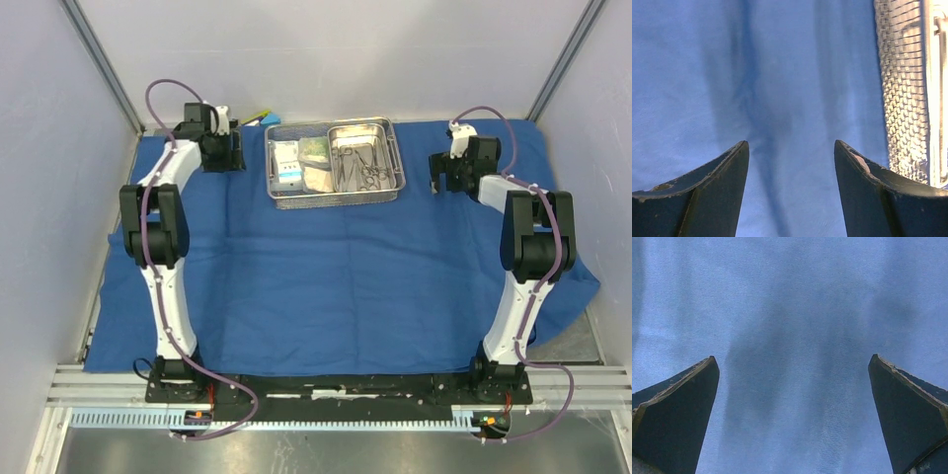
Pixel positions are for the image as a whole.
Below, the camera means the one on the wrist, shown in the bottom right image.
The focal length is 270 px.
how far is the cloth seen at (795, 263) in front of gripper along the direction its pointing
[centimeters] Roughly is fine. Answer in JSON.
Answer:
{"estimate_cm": 6}
